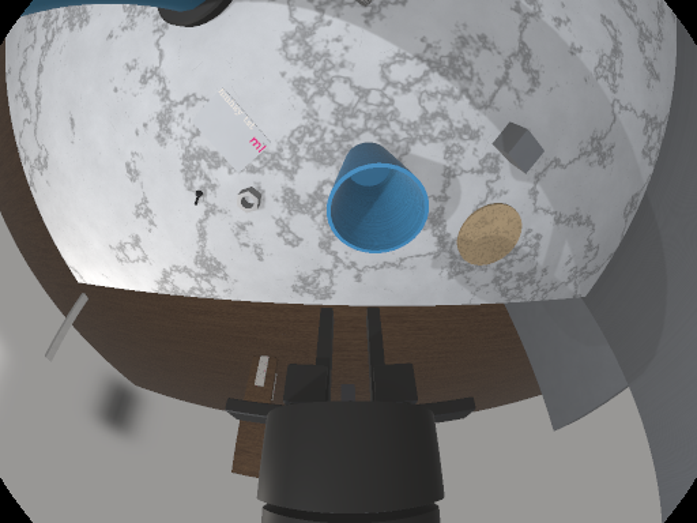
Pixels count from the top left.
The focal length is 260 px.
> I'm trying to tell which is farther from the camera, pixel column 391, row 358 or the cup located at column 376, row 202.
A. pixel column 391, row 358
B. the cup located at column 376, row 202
A. pixel column 391, row 358
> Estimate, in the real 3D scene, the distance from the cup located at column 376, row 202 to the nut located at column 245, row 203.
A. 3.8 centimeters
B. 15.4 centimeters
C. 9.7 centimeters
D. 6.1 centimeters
B. 15.4 centimeters
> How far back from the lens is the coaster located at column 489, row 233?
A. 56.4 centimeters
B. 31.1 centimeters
B. 31.1 centimeters
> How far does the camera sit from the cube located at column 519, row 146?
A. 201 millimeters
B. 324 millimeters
A. 201 millimeters
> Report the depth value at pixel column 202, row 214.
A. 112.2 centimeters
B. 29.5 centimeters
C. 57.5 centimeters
B. 29.5 centimeters
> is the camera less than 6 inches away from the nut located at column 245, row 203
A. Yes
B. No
B. No
